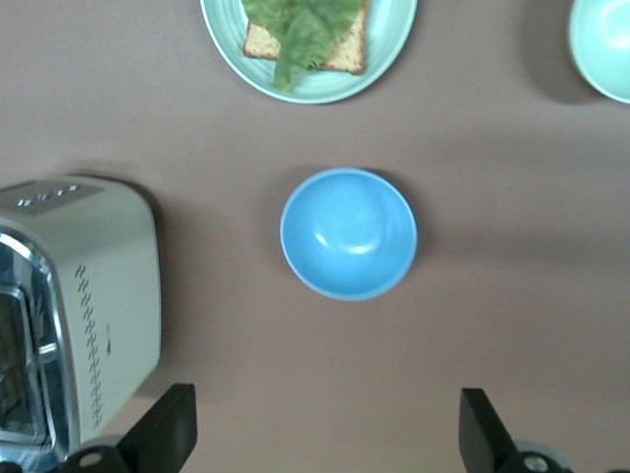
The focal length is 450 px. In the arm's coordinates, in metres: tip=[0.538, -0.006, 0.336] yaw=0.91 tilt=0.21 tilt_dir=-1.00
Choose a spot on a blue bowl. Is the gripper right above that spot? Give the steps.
Blue bowl: pixel (349, 231)
Spot straight below the gripper: (368, 214)
Offset right in the image: about -0.021 m
Offset up in the image: about -0.020 m
Image right, in the arm's axes = (cos(yaw), sin(yaw)) = (cos(0.91), sin(0.91)) = (0.614, 0.790)
Image up, in the arm's axes = (-sin(yaw), cos(yaw)) = (-0.790, 0.614)
Move = offset right * image right + offset up * image up = -0.021 * (0.614, 0.790) + (-0.020) * (-0.790, 0.614) = (0.003, -0.029) m
Target = tip + move = (0.538, -0.006) + (0.003, -0.029) = (0.541, -0.035) m
Length of the move = sqrt(0.003^2 + (-0.029)^2) = 0.029 m
Lined up (within 0.02 m)? 0.029 >= 0.02, so no
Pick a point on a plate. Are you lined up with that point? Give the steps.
Plate: pixel (393, 5)
Spot straight below the gripper: (368, 214)
Offset right in the image: about 0.026 m
Offset up in the image: about 0.198 m
Image right, in the arm's axes = (cos(yaw), sin(yaw)) = (cos(0.91), sin(0.91)) = (0.614, 0.790)
Image up, in the arm's axes = (-sin(yaw), cos(yaw)) = (-0.790, 0.614)
Move = offset right * image right + offset up * image up = 0.026 * (0.614, 0.790) + 0.198 * (-0.790, 0.614) = (-0.140, 0.142) m
Target = tip + move = (0.538, -0.006) + (-0.140, 0.142) = (0.398, 0.136) m
Length of the move = sqrt((-0.140)^2 + 0.142^2) = 0.199 m
Lined up (within 0.02 m)? 0.199 >= 0.02, so no
